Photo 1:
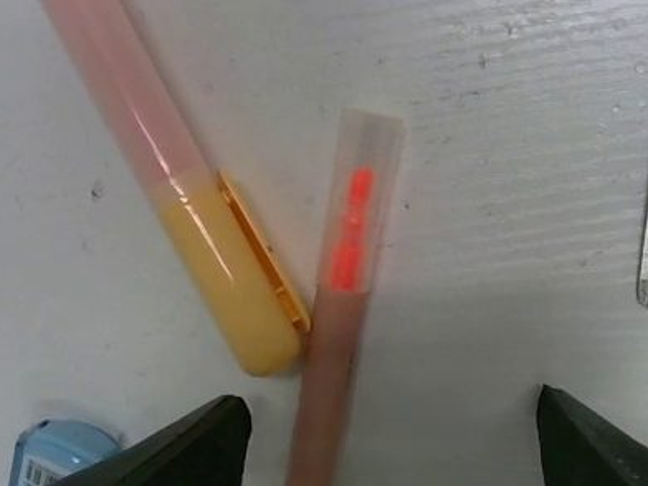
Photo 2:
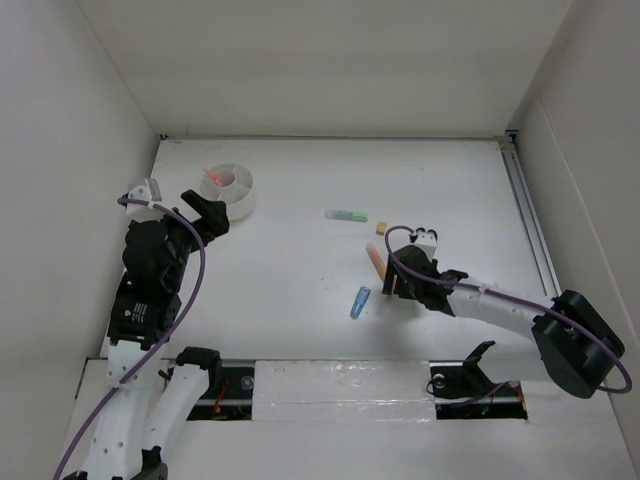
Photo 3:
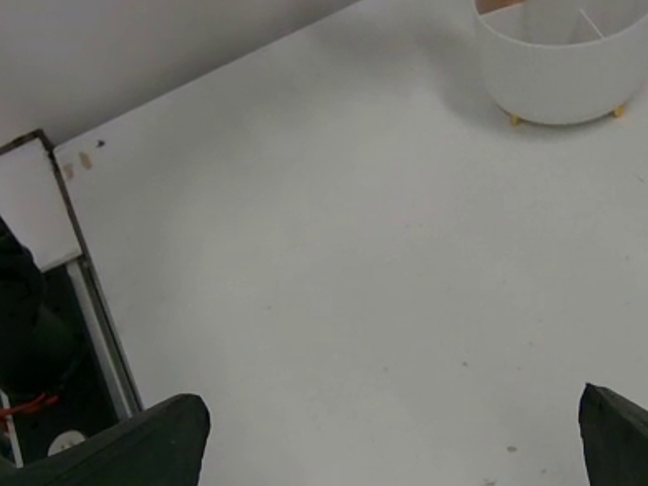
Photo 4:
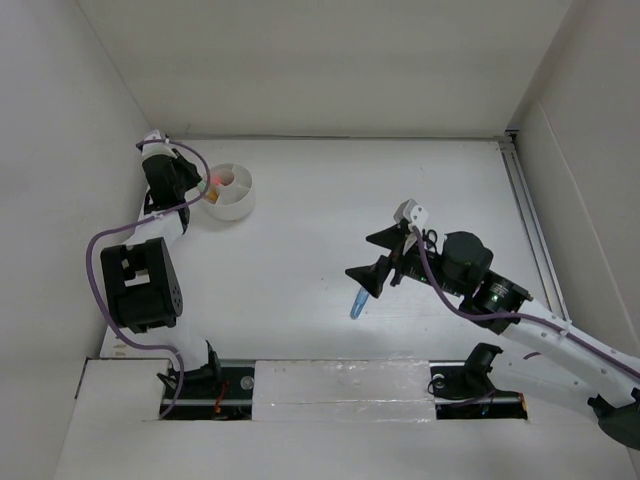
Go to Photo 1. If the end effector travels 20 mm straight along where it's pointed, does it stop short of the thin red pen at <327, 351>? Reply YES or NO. NO
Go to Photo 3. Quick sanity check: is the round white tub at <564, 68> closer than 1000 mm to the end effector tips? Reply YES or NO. YES
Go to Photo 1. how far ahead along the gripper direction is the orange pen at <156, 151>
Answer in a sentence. The remaining forward travel before the fingers are even with the orange pen at <156, 151> is 43 mm.
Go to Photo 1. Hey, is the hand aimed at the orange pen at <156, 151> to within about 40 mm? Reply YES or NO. NO
